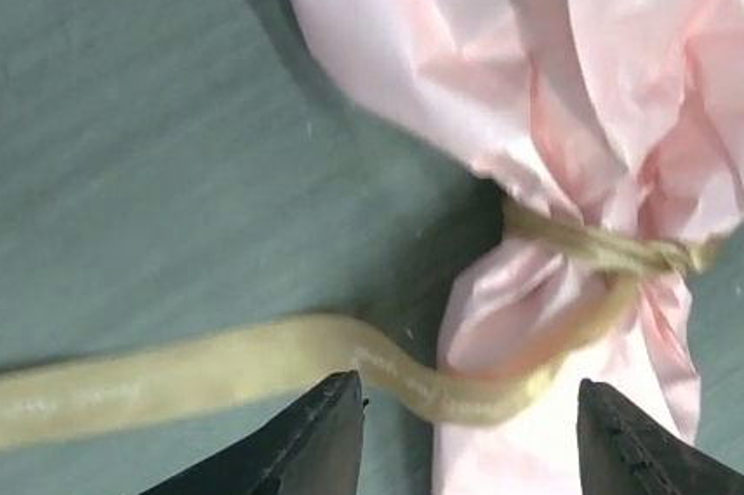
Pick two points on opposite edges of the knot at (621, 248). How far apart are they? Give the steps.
True size ~ 6.4 cm
Edges: (505, 226), (708, 266)
Size in pixels = sqrt((708 - 505)**2 + (266 - 226)**2) = 207 px
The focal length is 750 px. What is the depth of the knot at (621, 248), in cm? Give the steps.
Distance = focal length * true size / size in pixels = 750 * 6.4 / 207 = 23.2 cm
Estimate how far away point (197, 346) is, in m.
0.234
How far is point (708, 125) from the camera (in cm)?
21.6
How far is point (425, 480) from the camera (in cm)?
28.9
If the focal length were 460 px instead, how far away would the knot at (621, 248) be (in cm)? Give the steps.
Distance = focal length * true size / size in pixels = 460 * 6.4 / 207 = 14.2 cm
